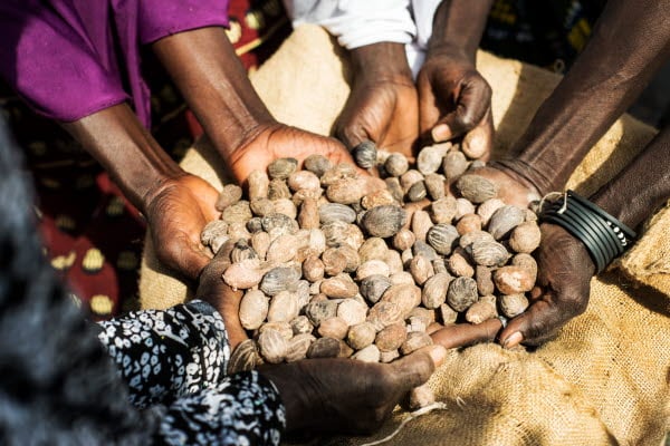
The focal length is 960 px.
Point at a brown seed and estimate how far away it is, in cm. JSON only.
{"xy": [384, 221], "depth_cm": 77.3}
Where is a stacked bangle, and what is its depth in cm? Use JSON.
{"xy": [591, 228], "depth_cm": 73.5}
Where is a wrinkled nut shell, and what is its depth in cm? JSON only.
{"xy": [476, 188], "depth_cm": 79.7}
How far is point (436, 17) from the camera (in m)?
0.914
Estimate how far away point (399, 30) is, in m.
0.920
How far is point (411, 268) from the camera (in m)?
0.761
